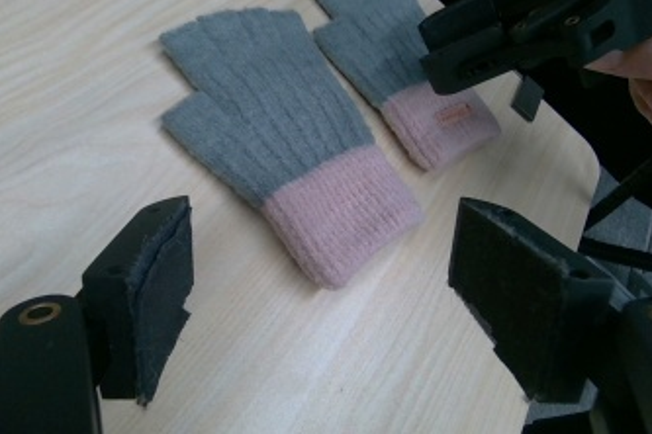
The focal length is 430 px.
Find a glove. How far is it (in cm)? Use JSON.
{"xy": [269, 126], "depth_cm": 21.6}
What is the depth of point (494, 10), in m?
0.234
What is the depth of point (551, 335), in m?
0.070
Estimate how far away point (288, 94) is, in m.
0.230
